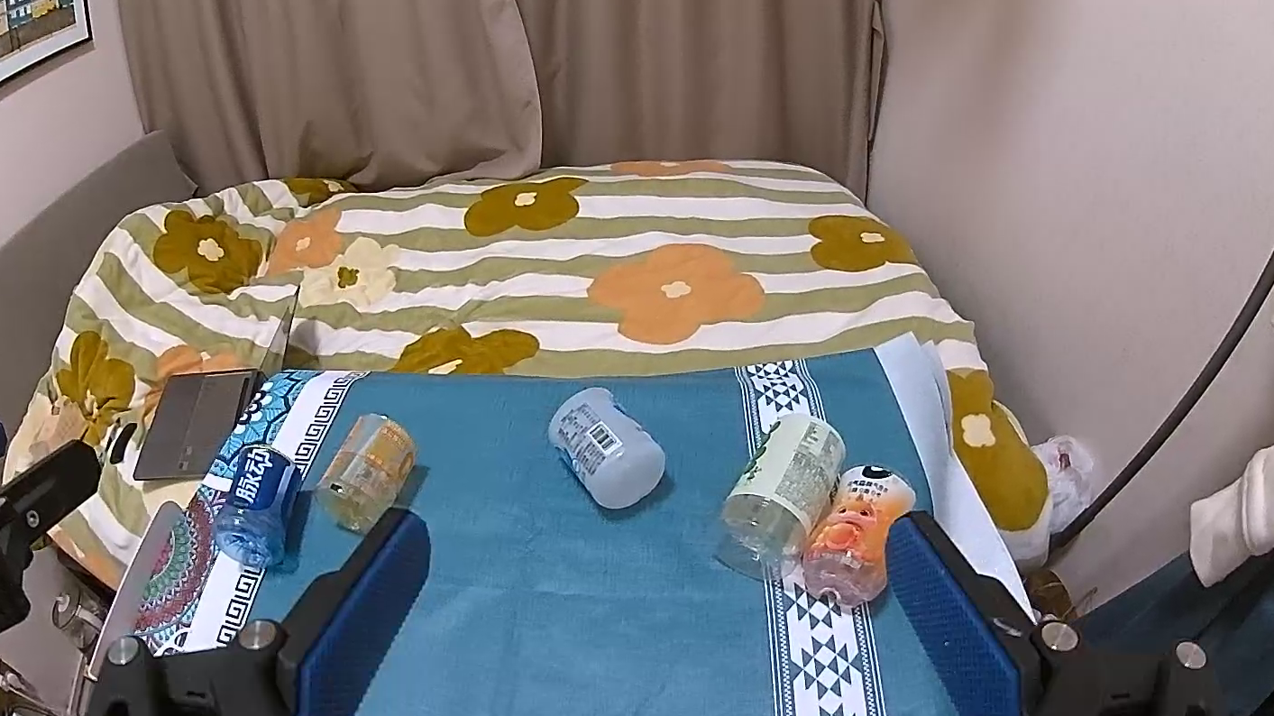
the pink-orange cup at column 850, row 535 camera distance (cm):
32
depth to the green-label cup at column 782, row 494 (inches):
13
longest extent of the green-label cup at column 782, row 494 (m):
0.12
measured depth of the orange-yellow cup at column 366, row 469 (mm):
372
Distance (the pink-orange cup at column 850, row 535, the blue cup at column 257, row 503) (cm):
43
